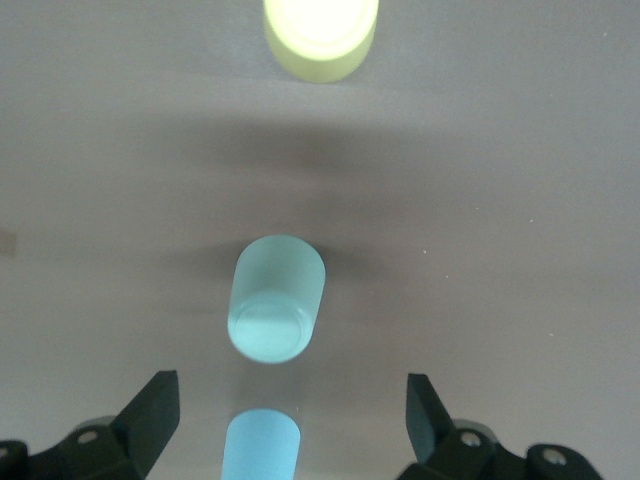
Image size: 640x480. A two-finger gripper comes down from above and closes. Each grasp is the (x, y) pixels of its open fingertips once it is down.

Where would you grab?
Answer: [[218, 292], [329, 308]]

